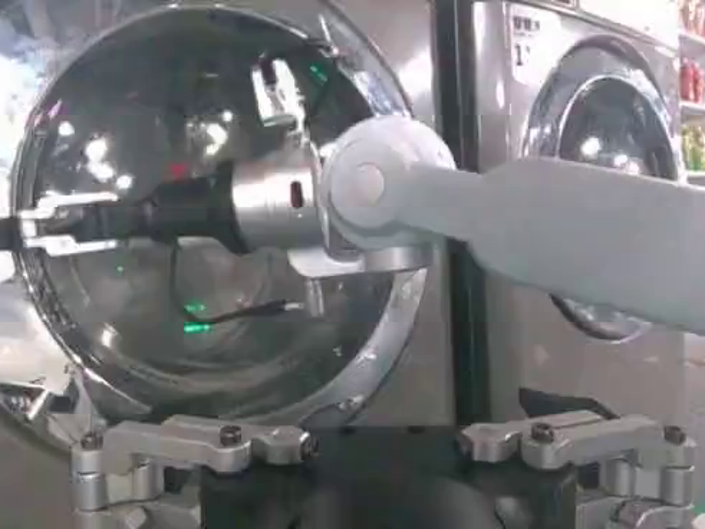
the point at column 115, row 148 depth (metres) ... 0.47
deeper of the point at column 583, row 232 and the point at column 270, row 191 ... point at column 270, row 191
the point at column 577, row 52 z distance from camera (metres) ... 0.81
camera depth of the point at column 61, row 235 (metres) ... 0.30
